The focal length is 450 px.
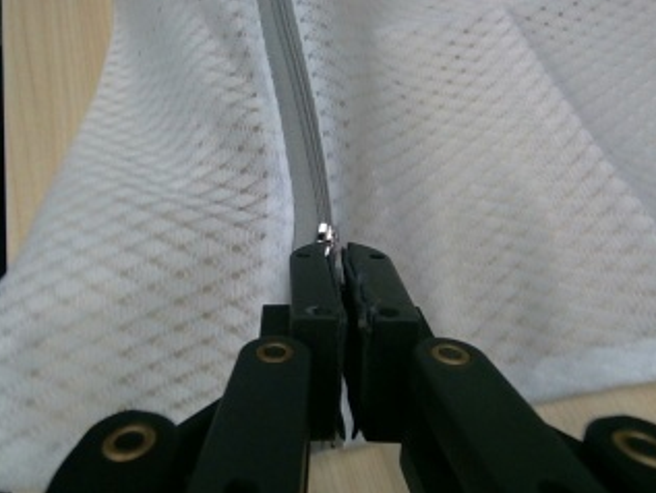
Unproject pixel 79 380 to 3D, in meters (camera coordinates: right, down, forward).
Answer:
(-0.062, 0.034, 0.108)

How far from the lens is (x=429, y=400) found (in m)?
0.063

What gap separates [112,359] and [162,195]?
52 millimetres

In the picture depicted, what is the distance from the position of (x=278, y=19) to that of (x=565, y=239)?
4.48 inches

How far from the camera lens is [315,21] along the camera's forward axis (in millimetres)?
139

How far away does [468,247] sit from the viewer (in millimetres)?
148

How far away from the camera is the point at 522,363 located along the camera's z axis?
5.22 inches

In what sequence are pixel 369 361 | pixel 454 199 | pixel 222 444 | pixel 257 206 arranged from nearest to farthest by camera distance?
1. pixel 222 444
2. pixel 369 361
3. pixel 257 206
4. pixel 454 199

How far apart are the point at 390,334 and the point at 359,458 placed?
0.221 ft

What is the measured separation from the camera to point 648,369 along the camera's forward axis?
132 millimetres

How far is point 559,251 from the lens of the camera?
0.147m

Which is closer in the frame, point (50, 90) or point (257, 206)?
point (257, 206)

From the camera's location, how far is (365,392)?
0.245 feet

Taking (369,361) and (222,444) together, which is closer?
(222,444)

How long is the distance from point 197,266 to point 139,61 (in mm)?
108

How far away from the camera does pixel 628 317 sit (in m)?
0.138

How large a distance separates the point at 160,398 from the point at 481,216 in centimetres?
11.4

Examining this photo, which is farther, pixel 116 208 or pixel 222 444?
pixel 116 208

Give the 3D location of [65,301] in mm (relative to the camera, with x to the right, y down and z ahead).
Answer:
(-80, 17, 130)

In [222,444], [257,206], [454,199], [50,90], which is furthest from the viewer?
[50,90]

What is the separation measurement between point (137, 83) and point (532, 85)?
0.499 ft

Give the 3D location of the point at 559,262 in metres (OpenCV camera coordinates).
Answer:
(0.072, 0.005, 0.145)

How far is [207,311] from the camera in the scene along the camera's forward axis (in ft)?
0.376
